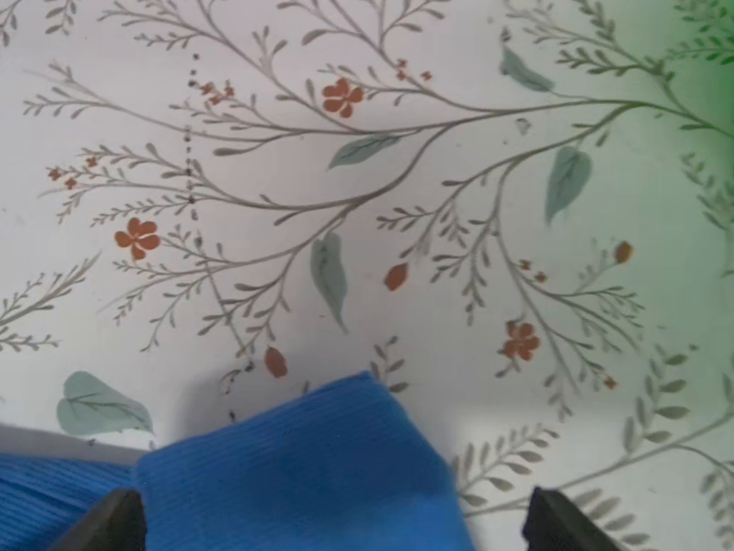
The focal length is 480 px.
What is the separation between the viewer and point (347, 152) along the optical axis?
0.178 meters

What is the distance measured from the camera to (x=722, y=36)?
0.670 ft

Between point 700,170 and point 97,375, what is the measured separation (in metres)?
0.232

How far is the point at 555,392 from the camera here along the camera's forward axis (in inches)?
6.71

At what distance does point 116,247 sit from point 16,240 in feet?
0.115

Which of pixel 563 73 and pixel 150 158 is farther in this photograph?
pixel 563 73

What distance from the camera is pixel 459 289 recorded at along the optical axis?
17.3cm

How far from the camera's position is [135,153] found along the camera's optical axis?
0.556 feet

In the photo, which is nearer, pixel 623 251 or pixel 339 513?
pixel 339 513

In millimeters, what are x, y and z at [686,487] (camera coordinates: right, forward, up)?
(105, 170, -65)

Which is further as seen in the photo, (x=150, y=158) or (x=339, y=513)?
(x=150, y=158)

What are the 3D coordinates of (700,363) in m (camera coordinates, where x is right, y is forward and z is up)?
(0.116, 0.178, -0.028)

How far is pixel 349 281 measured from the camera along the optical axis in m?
0.170

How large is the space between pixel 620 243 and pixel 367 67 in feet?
0.373

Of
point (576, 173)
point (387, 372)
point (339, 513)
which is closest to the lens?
point (339, 513)

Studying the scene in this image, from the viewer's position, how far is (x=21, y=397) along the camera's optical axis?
0.151m

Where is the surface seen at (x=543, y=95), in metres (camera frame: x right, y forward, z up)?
(0.069, 0.191, 0.067)

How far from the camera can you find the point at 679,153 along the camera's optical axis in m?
0.192

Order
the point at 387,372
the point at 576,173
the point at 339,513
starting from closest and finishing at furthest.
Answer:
the point at 339,513 → the point at 387,372 → the point at 576,173

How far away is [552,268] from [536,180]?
3.1 centimetres

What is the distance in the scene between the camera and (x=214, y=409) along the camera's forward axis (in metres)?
0.157

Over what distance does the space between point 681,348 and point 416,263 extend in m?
0.097

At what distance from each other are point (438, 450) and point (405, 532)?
2.6 centimetres
